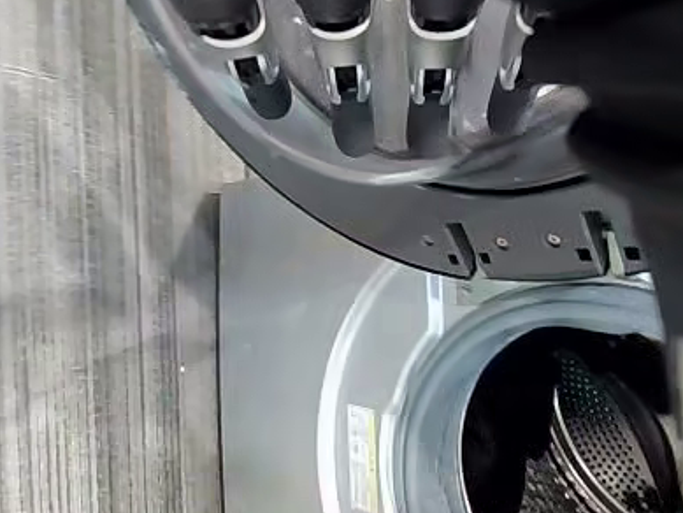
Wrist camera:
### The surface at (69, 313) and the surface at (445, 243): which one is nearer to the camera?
The surface at (445, 243)

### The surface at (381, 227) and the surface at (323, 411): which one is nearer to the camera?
The surface at (381, 227)

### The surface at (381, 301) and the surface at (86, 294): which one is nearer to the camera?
The surface at (381, 301)

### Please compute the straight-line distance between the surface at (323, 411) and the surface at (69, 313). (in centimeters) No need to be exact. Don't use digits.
Thirty centimetres

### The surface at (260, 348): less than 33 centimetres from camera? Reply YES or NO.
NO

